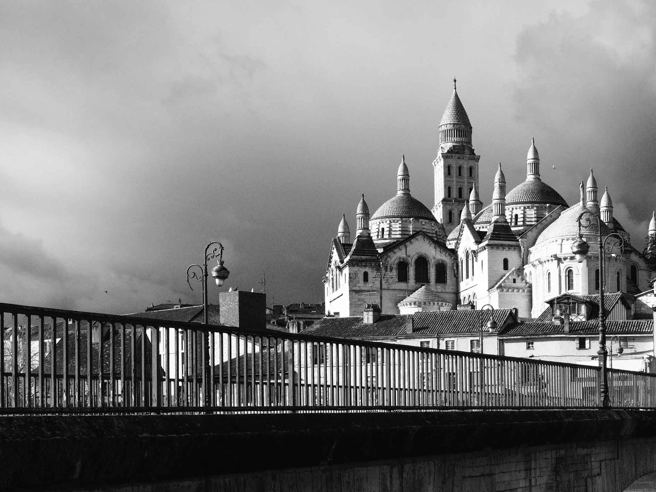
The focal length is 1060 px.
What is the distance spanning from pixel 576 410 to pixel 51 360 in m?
10.1

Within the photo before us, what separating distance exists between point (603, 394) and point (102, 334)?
13492 millimetres

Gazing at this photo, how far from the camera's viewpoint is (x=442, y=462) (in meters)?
11.9

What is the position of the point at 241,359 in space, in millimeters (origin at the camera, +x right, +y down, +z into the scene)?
(-1269, 1669, 15531)

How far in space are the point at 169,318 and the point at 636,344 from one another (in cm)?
3202

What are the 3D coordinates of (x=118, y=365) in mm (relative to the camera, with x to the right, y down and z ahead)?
(-4340, 2491, 21938)

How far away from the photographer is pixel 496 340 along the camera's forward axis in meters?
70.4

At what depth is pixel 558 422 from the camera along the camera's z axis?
48.8ft

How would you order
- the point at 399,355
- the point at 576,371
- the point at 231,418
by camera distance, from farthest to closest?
1. the point at 576,371
2. the point at 399,355
3. the point at 231,418

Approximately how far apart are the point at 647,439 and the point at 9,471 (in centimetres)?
1494

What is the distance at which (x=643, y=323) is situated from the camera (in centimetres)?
6875

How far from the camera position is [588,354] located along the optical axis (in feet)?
220

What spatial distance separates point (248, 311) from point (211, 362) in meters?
5.52

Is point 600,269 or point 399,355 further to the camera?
point 600,269

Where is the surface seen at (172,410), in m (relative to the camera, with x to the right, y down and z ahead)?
(-1.28, 1.35, 8.65)

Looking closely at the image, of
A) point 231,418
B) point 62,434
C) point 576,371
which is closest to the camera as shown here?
point 62,434

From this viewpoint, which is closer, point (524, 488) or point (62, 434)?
point (62, 434)

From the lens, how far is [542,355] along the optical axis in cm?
6912

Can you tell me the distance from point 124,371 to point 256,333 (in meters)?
1.68

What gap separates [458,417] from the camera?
12281 mm

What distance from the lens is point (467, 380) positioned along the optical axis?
573 inches

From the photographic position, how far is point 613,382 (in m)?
21.4

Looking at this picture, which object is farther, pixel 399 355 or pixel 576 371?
pixel 576 371
